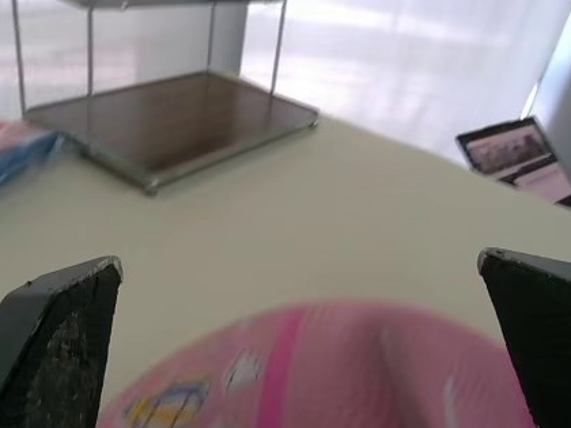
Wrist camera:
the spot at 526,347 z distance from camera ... 9.2 cm
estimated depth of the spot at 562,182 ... 113.9 cm
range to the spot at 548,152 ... 115.1 cm
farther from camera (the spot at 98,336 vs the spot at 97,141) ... The spot at 97,141
